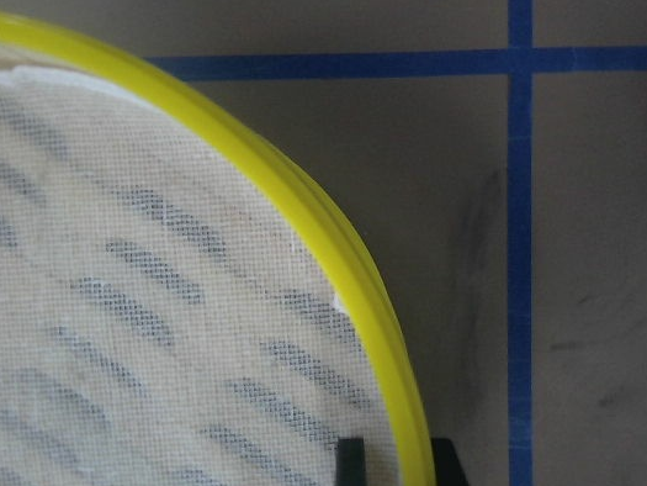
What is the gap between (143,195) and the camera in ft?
0.52

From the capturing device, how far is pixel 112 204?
0.16 m

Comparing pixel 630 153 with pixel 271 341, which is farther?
pixel 630 153

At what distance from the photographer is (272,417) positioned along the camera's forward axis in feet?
0.52

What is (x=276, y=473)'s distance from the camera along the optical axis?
0.515 ft

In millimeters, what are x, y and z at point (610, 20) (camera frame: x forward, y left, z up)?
(228, -117, 91)

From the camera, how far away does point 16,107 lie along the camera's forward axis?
0.517 feet

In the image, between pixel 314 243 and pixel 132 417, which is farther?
pixel 132 417

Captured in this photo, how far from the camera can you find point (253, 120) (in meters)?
0.24

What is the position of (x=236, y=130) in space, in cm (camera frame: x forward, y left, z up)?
(12.8, 1.9, 2.5)

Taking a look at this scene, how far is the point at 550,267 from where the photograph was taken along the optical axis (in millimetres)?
232

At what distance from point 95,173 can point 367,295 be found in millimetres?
84

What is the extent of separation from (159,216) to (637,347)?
0.20m

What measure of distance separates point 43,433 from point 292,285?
8.5cm

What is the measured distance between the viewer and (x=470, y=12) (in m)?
0.23

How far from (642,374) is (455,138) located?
127mm

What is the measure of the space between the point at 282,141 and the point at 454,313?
0.10 meters

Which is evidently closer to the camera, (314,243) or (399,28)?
(314,243)

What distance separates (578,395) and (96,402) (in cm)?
18.6

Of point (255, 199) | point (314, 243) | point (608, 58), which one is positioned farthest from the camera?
point (608, 58)

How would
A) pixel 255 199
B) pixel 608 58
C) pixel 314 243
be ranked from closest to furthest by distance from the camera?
pixel 314 243
pixel 255 199
pixel 608 58

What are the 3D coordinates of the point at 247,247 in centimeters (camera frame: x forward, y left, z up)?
(15.5, 2.0, -0.1)

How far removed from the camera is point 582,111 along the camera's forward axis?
0.23m
